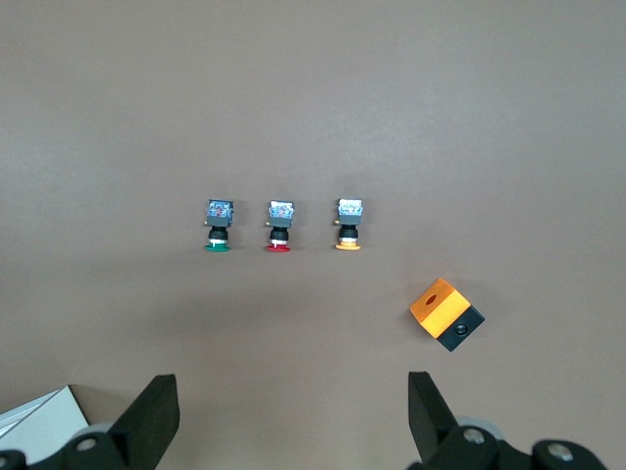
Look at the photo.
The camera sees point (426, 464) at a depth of 8.6 cm.
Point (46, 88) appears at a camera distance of 60.6 cm.
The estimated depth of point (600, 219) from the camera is 61.7 cm.
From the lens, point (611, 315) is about 63.8 cm away.
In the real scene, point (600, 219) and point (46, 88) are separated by 89.4 cm, point to point.
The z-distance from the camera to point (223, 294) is 64.7 cm.
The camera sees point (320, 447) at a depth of 68.4 cm.
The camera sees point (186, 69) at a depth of 59.8 cm.
